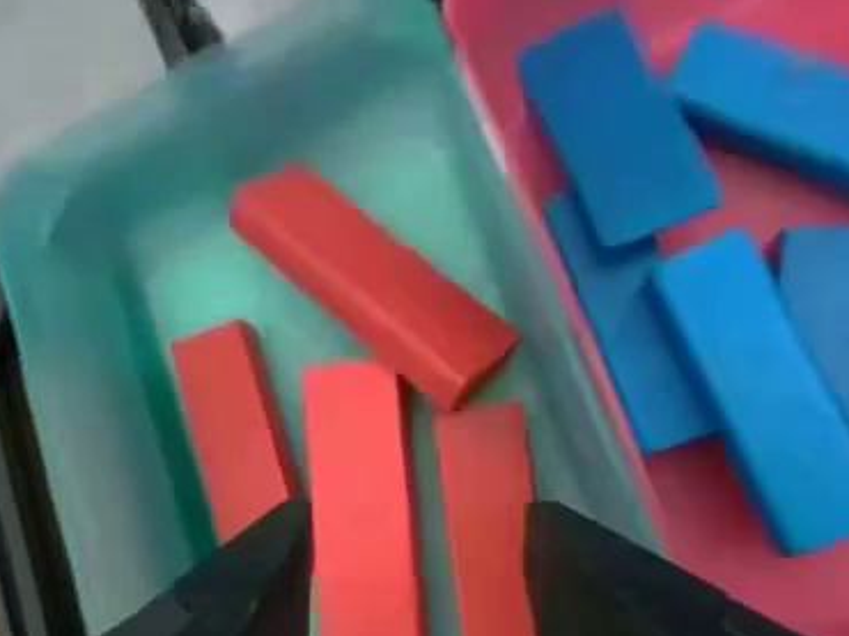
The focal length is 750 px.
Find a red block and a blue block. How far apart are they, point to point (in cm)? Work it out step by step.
Red block: pixel (430, 331), depth ≈ 20.3 cm
Blue block: pixel (629, 150), depth ≈ 19.2 cm
Offset across the image ≈ 6.8 cm
Depth offset = 20.3 - 19.2 = 1.1 cm
Total distance = sqrt(offset across the image^2 + depth offset^2) = sqrt(6.8^2 + 1.1^2) = 6.9 cm
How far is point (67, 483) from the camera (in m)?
0.184
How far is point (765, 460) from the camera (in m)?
0.171
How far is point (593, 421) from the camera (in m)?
0.151
